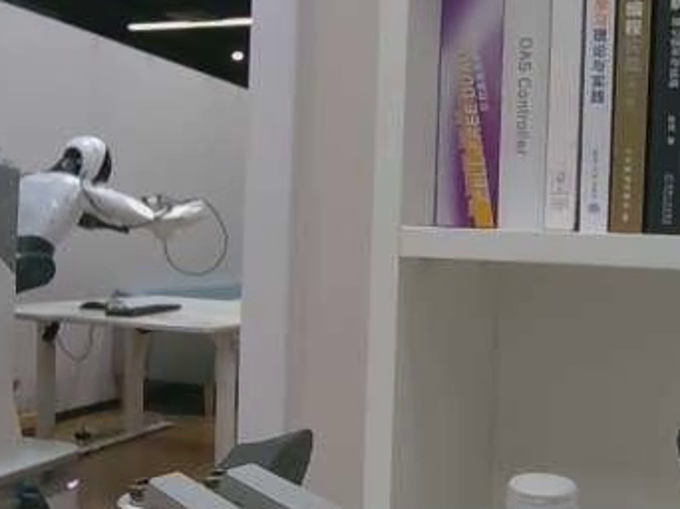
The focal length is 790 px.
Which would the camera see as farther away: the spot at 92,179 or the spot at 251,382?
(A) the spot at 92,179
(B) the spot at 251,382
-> A
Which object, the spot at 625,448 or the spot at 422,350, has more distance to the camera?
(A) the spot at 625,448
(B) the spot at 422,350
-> A
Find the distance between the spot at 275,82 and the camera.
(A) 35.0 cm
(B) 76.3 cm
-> B
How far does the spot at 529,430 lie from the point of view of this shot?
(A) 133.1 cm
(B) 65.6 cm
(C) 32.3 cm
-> B
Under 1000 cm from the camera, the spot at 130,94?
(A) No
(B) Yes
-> B
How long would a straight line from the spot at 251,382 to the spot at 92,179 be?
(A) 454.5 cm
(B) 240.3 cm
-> B
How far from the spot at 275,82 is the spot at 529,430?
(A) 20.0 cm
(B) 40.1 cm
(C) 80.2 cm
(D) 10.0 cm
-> B
